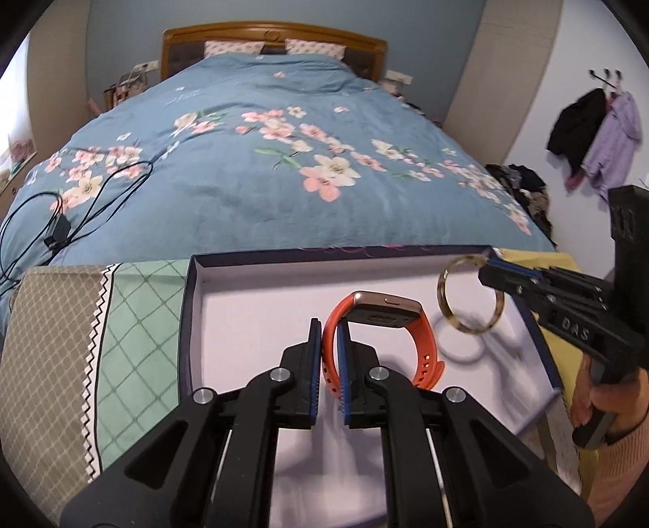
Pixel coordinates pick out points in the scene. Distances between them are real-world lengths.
The Euclidean distance from pixel (181, 206) to pixel (127, 167) measures thirty-five centimetres.
Depth-wise, of pixel (225, 298) and pixel (428, 423), the nearer is pixel (428, 423).
From the viewpoint, pixel (223, 310) is farther than pixel (364, 383) by approximately ten centimetres.
Along the optical axis, pixel (181, 206) is offset behind pixel (530, 296) by nineteen centimetres.
Judging by eye, pixel (127, 167) is forty-four centimetres from the camera.
